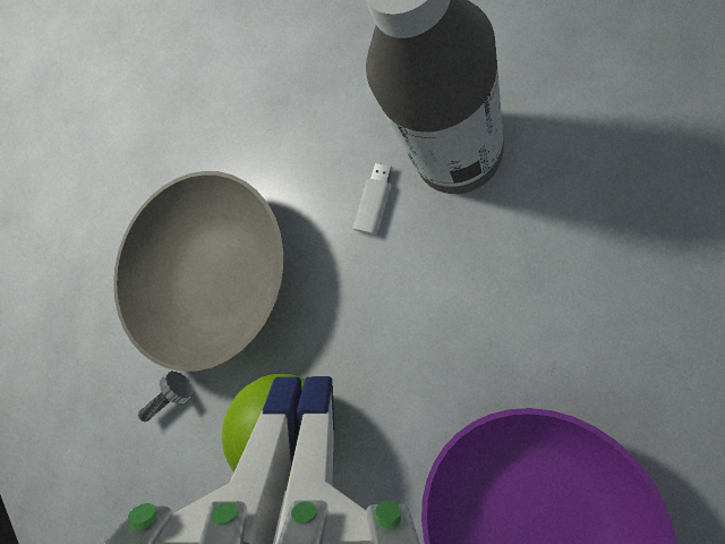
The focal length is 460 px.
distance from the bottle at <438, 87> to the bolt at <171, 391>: 26 cm
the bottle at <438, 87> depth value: 19 cm
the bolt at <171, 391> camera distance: 32 cm
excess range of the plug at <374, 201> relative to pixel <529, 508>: 5 cm
